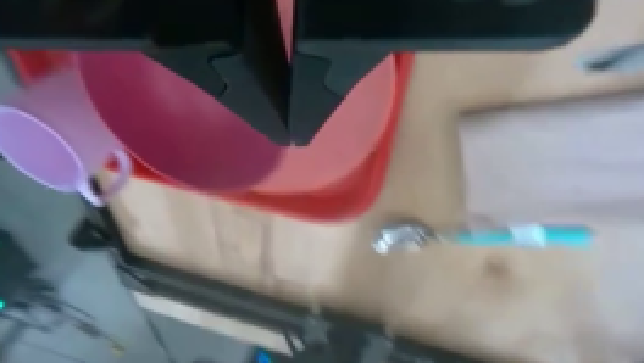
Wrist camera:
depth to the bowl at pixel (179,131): 304 mm.
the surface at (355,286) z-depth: 486 mm.
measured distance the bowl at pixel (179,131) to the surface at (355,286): 301 mm.
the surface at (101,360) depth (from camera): 4358 mm.
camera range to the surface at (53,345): 4091 mm.
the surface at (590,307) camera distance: 392 mm.
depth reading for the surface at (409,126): 307 mm.
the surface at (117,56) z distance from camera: 263 mm.
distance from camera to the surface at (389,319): 517 mm.
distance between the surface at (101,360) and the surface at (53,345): 546 mm.
